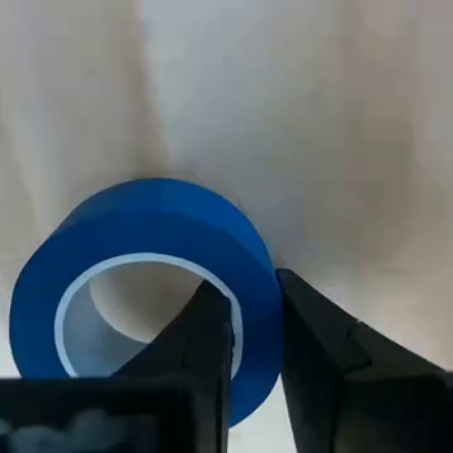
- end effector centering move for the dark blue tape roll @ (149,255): 0.025 m left, 0.020 m up
